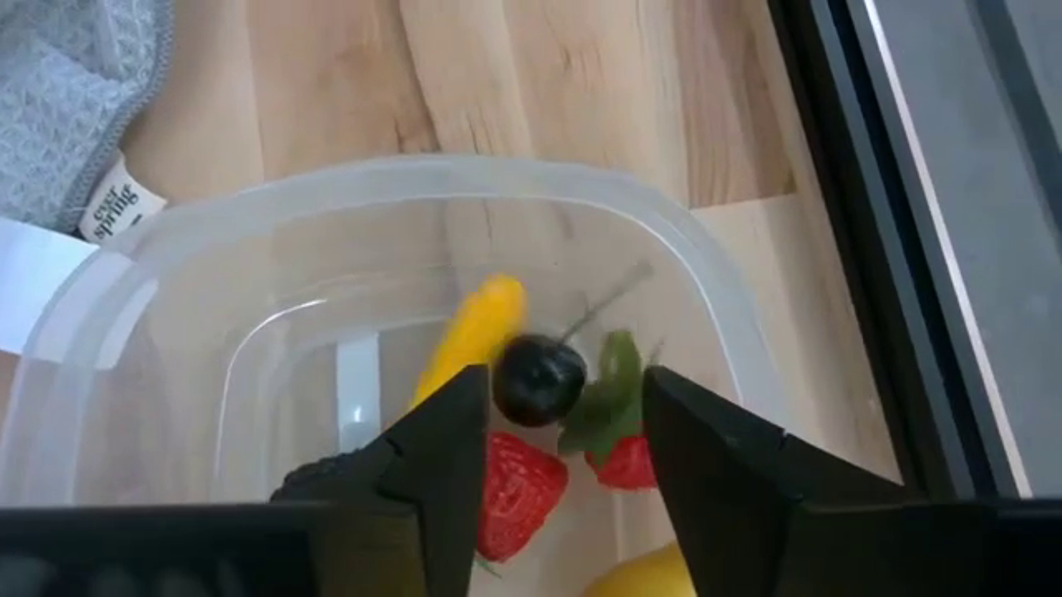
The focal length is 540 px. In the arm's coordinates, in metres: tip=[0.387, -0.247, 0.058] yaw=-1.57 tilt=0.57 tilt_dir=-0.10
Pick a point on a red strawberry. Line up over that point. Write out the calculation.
Red strawberry: pixel (525, 483)
Spot straight below the gripper: (560, 391)
Gap right in the picture ~ -0.010 m
Gap up in the picture ~ -0.022 m
Picture right, in the arm's axes = (cos(yaw), sin(yaw)) = (cos(-1.57), sin(-1.57)) = (0.001, -1.000)
Picture up, in the arm's axes = (-sin(yaw), cos(yaw)) = (1.000, 0.001)
Move = gap right * picture right + gap up * picture up = -0.010 * (0.001, -1.000) + (-0.022) * (1.000, 0.001) = (-0.022, 0.010) m
New position = tip + move = (0.387, -0.247) + (-0.022, 0.010) = (0.365, -0.237) m
Length of the move = sqrt((-0.022)**2 + 0.010**2) = 0.024 m
Lined up already (within 0.02 m)? 0.024 >= 0.02, so no
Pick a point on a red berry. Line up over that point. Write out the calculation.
Red berry: pixel (624, 471)
Spot straight below the gripper: (560, 391)
Gap right in the picture ~ 0.017 m
Gap up in the picture ~ -0.020 m
Picture right, in the arm's axes = (cos(yaw), sin(yaw)) = (cos(-1.57), sin(-1.57)) = (0.001, -1.000)
Picture up, in the arm's axes = (-sin(yaw), cos(yaw)) = (1.000, 0.001)
Move = gap right * picture right + gap up * picture up = 0.017 * (0.001, -1.000) + (-0.020) * (1.000, 0.001) = (-0.020, -0.017) m
New position = tip + move = (0.387, -0.247) + (-0.020, -0.017) = (0.367, -0.264) m
Length of the move = sqrt((-0.020)**2 + (-0.017)**2) = 0.026 m
Lined up already (within 0.02 m)? 0.026 >= 0.02, so no
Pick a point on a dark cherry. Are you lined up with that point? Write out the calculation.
Dark cherry: pixel (540, 370)
Spot straight below the gripper: (560, 391)
Gap right in the picture ~ -0.006 m
Gap up in the picture ~ 0.006 m
Picture right, in the arm's axes = (cos(yaw), sin(yaw)) = (cos(-1.57), sin(-1.57)) = (0.001, -1.000)
Picture up, in the arm's axes = (-sin(yaw), cos(yaw)) = (1.000, 0.001)
Move = gap right * picture right + gap up * picture up = -0.006 * (0.001, -1.000) + 0.006 * (1.000, 0.001) = (0.006, 0.006) m
New position = tip + move = (0.387, -0.247) + (0.006, 0.006) = (0.393, -0.241) m
Length of the move = sqrt(0.006**2 + 0.006**2) = 0.008 m
Lined up (within 0.02 m)? 0.008 < 0.02, so yes
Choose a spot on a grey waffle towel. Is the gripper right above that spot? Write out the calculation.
Grey waffle towel: pixel (83, 47)
Spot straight below the gripper: (560, 391)
Gap right in the picture ~ -0.149 m
Gap up in the picture ~ 0.107 m
Picture right, in the arm's axes = (cos(yaw), sin(yaw)) = (cos(-1.57), sin(-1.57)) = (0.001, -1.000)
Picture up, in the arm's axes = (-sin(yaw), cos(yaw)) = (1.000, 0.001)
Move = gap right * picture right + gap up * picture up = -0.149 * (0.001, -1.000) + 0.107 * (1.000, 0.001) = (0.107, 0.149) m
New position = tip + move = (0.387, -0.247) + (0.107, 0.149) = (0.494, -0.098) m
Length of the move = sqrt(0.107**2 + 0.149**2) = 0.183 m
Lined up (within 0.02 m)? 0.183 >= 0.02, so no
